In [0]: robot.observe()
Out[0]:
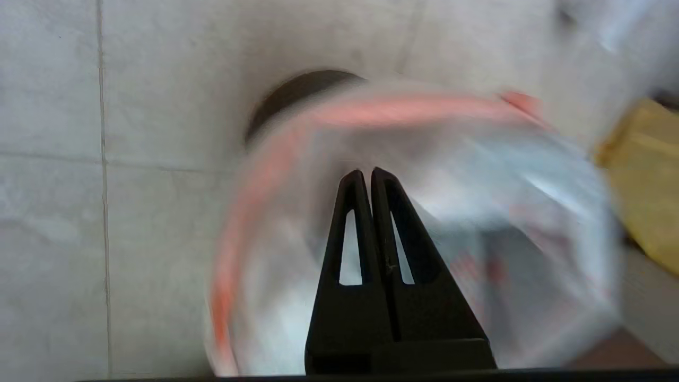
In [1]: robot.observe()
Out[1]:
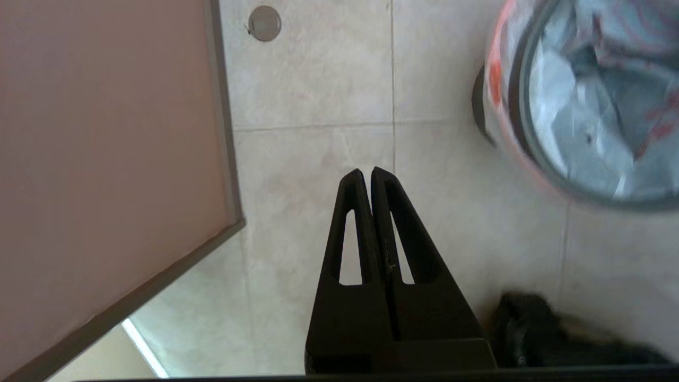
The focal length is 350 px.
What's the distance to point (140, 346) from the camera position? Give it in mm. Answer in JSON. {"result_mm": 773}
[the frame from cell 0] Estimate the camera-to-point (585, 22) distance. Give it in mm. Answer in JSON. {"result_mm": 428}
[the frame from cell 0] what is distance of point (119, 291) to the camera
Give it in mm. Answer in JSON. {"result_mm": 446}
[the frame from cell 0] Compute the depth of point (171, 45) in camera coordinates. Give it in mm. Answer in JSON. {"result_mm": 335}
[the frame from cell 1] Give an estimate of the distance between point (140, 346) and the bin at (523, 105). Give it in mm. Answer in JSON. {"result_mm": 878}
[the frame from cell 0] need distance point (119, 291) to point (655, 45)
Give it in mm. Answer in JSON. {"result_mm": 920}
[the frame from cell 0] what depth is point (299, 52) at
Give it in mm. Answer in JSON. {"result_mm": 381}
